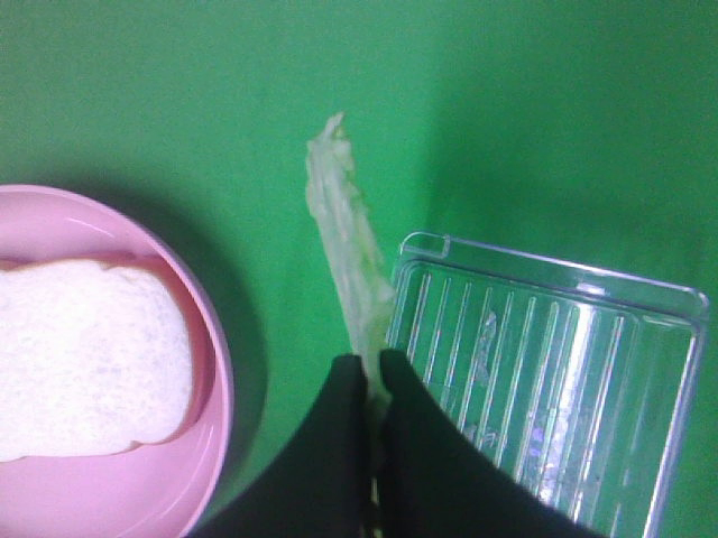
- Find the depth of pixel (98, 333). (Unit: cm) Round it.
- 28 cm
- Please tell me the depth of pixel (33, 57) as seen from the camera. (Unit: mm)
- 300 mm
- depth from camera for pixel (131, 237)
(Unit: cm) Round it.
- 29 cm
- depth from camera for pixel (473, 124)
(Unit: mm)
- 285 mm
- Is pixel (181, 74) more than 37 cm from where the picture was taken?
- No
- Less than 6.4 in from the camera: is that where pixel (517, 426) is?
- No
